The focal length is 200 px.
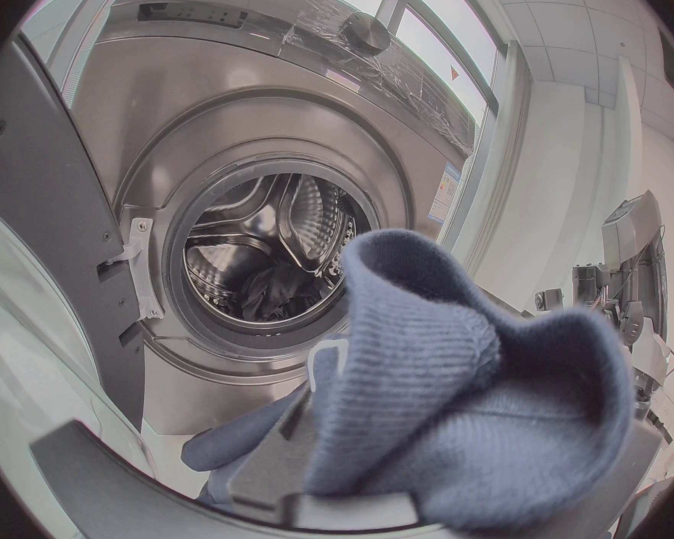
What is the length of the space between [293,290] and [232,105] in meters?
0.35

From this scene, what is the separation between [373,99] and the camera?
187 mm

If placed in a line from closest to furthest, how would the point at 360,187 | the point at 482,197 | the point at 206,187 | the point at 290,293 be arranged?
the point at 206,187
the point at 360,187
the point at 290,293
the point at 482,197

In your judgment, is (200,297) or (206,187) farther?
(200,297)

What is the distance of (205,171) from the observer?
0.16 meters

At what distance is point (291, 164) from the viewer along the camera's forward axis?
0.644 ft

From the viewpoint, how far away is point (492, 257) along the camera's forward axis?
1.94 meters

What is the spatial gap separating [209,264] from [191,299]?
0.28 meters

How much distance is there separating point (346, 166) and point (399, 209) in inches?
4.59

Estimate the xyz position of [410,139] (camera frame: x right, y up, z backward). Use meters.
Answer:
(0.104, 0.185, -0.238)

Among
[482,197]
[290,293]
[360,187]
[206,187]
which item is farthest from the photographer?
[482,197]

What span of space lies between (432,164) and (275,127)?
24.8 centimetres

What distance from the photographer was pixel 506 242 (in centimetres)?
179.5

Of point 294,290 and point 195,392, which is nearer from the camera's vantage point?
point 195,392

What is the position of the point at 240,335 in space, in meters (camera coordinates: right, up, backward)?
(-0.170, -0.118, -0.323)

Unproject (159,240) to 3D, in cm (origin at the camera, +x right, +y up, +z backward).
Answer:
(-19.0, 3.0, -16.8)

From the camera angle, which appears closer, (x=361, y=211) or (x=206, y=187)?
(x=206, y=187)

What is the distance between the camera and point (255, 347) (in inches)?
12.46

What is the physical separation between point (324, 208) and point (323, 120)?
0.39 metres

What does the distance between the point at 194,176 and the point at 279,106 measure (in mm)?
111

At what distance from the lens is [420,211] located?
32.0 cm

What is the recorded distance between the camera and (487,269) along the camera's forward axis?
6.546 ft

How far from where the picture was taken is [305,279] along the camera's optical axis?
0.48 metres
